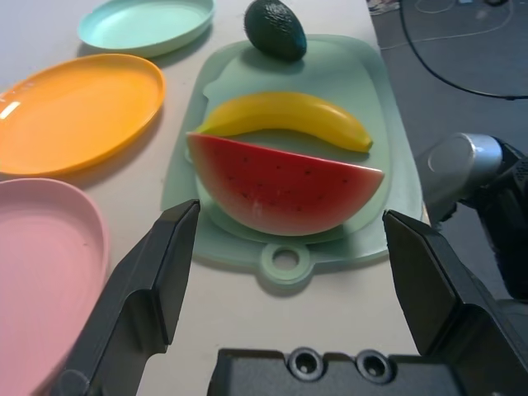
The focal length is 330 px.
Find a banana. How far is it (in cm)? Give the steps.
Position in the image: (298, 111)
Edge pixels: (214, 109), (362, 125)
Span in the image = √((362 − 214)² + (125 − 109)²) = 149 px
True span ≈ 13.8 cm
Depth = focal length × true span / span in the image = 330 × 13.8 / 149 = 30.6 cm
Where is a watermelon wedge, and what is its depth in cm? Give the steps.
Position in the image: (275, 191)
Edge pixels: (198, 175), (359, 209)
Span in the image = √((359 − 198)² + (209 − 175)²) = 165 px
True span ≈ 11.2 cm
Depth = focal length × true span / span in the image = 330 × 11.2 / 165 = 22.4 cm
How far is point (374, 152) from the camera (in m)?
0.291
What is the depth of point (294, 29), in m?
0.376
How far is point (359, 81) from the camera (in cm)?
36.1
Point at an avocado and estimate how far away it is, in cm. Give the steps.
Position in the image: (274, 29)
Edge pixels: (245, 30), (303, 30)
Span in the image = 303 − 245 = 58 px
True span ≈ 7.2 cm
Depth = focal length × true span / span in the image = 330 × 7.2 / 58 = 41.0 cm
